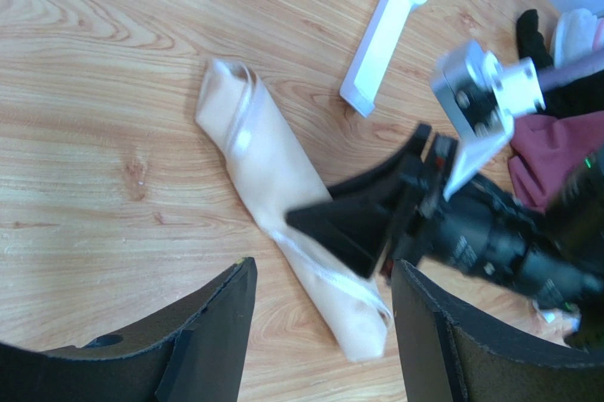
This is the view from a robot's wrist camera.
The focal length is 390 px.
**The cloth at (238, 117) — how far ahead of the fingertips along the approach axis in inches?**
5.7 inches.

**Where does the cloth at (238, 117) sit laterally compared with the fingertips in inches?**
Left 2.4 inches.

